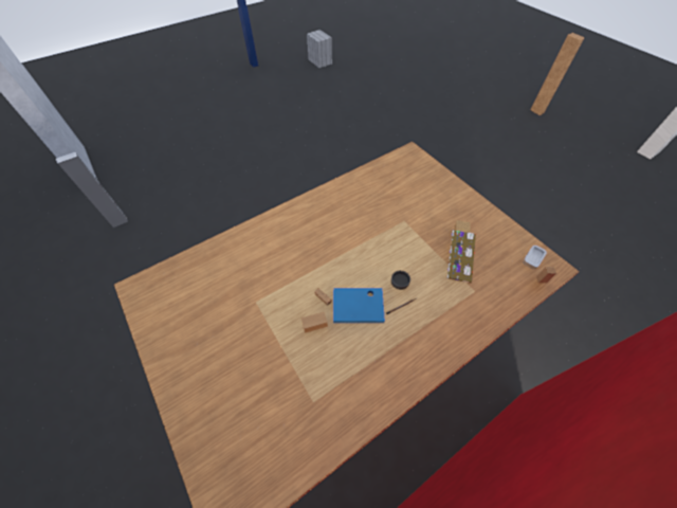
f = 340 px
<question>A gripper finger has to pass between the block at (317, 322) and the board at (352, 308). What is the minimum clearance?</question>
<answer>about 1.7 cm</answer>
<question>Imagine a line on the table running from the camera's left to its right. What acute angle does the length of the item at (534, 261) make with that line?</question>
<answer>about 50 deg</answer>
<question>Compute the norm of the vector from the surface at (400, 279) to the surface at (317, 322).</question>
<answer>about 28.7 cm</answer>
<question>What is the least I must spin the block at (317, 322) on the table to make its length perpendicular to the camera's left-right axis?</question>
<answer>about 74 deg</answer>
